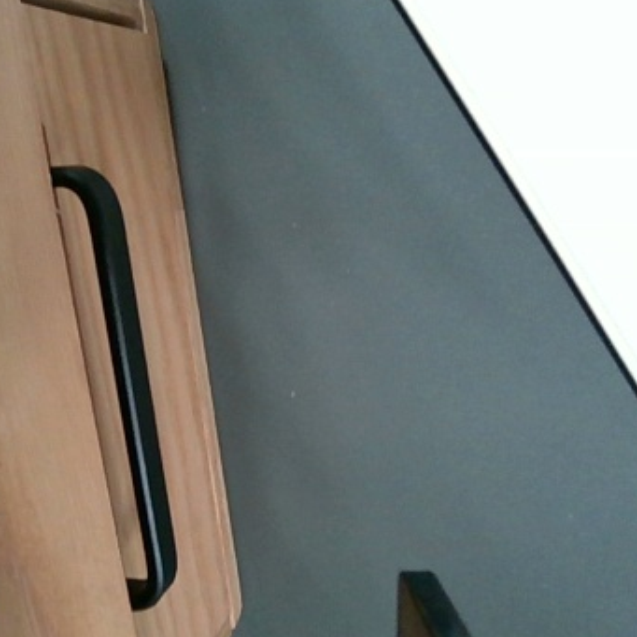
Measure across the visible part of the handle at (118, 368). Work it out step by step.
Physical size ≈ 16.2 cm
Edge pixels: (81, 166), (161, 596)
Size in the image = sqrt((161 - 81)^2 + (596 - 166)^2) = 437 px
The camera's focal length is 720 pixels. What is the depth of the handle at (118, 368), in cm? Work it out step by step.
Depth = focal length * physical size / size in the image = 720 * 16.2 / 437 = 26.7 cm
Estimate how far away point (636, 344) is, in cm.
30.7
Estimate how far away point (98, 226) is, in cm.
24.5
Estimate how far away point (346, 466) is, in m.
0.380
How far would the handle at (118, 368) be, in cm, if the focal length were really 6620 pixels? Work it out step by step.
Depth = focal length * physical size / size in the image = 6620 * 16.2 / 437 = 245.4 cm
